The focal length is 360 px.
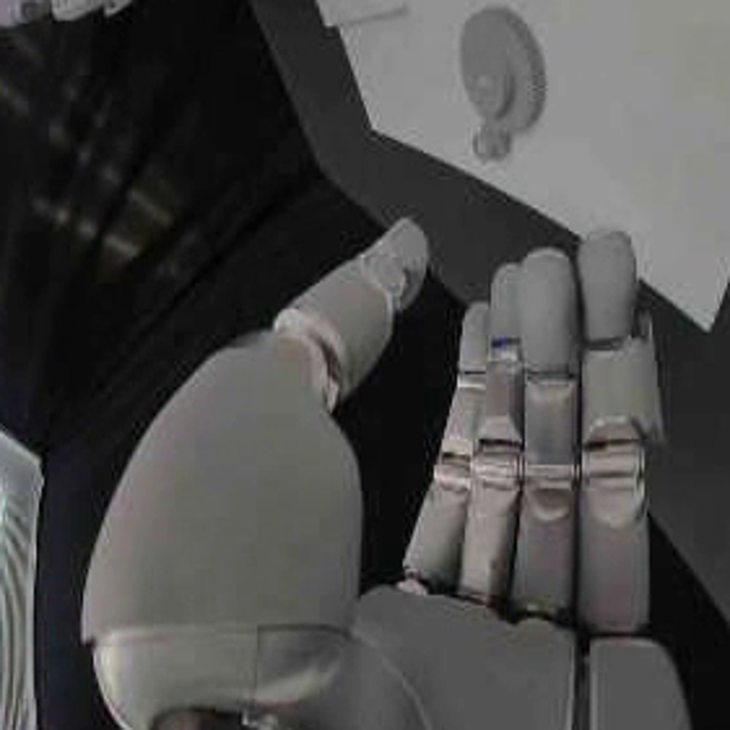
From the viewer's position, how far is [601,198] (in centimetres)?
15.9

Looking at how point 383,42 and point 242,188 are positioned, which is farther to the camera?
point 242,188

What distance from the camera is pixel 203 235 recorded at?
161.2 centimetres

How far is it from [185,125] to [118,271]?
626mm

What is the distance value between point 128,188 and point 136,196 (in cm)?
4.7

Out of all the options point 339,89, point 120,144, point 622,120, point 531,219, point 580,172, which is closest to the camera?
point 622,120

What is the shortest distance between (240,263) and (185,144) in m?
0.516

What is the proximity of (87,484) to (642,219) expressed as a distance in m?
1.871

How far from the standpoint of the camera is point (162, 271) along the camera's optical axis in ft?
5.198

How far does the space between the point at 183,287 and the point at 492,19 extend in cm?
185.3

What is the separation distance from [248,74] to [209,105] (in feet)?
0.638

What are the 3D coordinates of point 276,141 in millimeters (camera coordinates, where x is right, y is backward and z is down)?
(-425, -1559, -850)

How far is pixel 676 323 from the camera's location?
0.151 meters

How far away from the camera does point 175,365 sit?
1.453 meters

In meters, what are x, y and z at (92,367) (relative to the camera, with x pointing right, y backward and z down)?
(-1.441, -1.579, -0.007)

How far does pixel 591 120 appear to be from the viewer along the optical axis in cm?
13.8

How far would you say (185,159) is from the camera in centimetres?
136.6

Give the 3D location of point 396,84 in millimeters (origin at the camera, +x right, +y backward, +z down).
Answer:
(25, -284, -202)

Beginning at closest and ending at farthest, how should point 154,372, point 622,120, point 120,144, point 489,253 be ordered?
point 622,120 < point 489,253 < point 120,144 < point 154,372

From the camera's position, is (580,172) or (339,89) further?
(339,89)

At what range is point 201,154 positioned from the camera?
1.396 meters

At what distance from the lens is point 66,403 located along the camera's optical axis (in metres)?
1.552

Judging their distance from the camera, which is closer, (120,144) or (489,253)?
(489,253)
